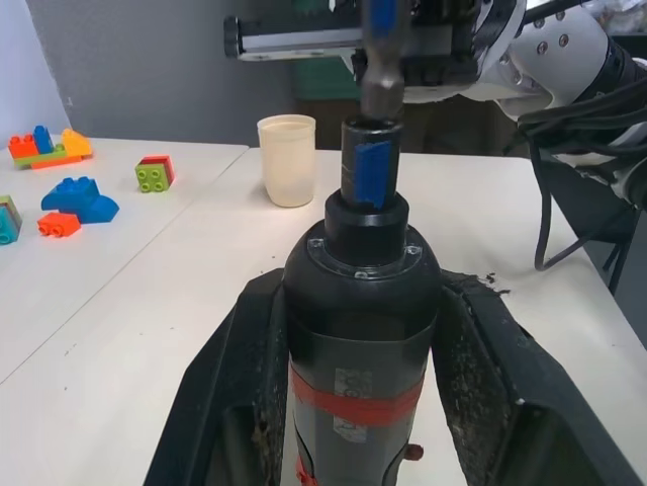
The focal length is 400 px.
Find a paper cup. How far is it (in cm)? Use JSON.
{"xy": [287, 158], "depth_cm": 41.4}
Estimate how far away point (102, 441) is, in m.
0.214
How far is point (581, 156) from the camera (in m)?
0.249
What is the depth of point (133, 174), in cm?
55.1
